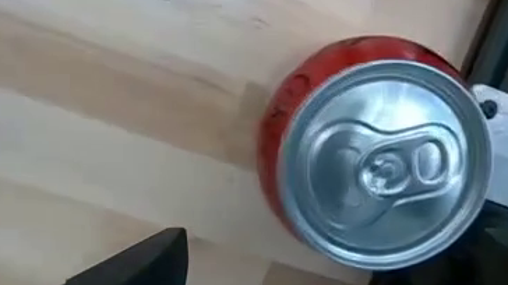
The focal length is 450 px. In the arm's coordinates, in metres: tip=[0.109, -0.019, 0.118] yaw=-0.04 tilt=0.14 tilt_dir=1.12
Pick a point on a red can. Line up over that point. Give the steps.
Red can: at (378, 151)
Spot straight below the gripper: (329, 238)
Gap right in the image ≈ 0.012 m
Gap up in the image ≈ 0.022 m
Image right, in the arm's axes = (cos(yaw), sin(yaw)) = (cos(-0.04), sin(-0.04)) = (0.999, -0.040)
Image up, in the arm's axes = (-sin(yaw), cos(yaw)) = (0.040, 0.999)
Move = gap right * image right + gap up * image up = 0.012 * (0.999, -0.040) + 0.022 * (0.040, 0.999) = (0.013, 0.021) m
Target = tip + move = (0.109, -0.019) + (0.013, 0.021) = (0.122, 0.002) m
Length of the move = sqrt(0.013^2 + 0.021^2) = 0.025 m
Lined up to begin with (within 0.02 m)? 0.025 >= 0.02, so no
